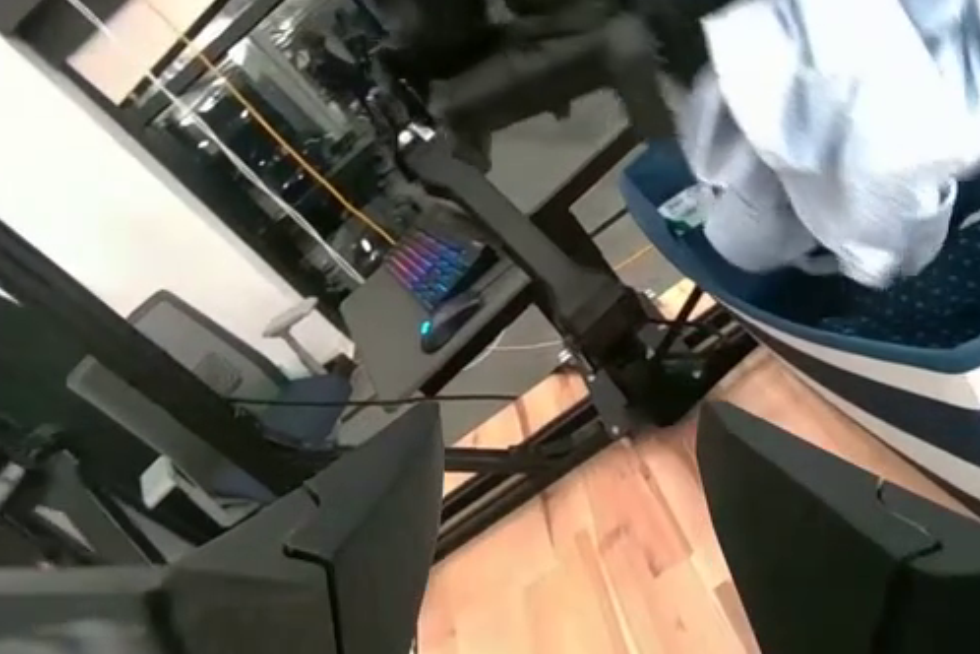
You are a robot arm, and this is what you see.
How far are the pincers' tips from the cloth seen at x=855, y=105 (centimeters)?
I'd put it at 25.9 centimeters.
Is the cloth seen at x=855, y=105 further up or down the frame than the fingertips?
In the frame, the cloth seen at x=855, y=105 appears further up.
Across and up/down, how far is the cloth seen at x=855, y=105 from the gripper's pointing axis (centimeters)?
Go 14.4 centimeters right and 4.5 centimeters up.
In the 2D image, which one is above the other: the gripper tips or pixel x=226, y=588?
The gripper tips appear above pixel x=226, y=588 in the 2D image.
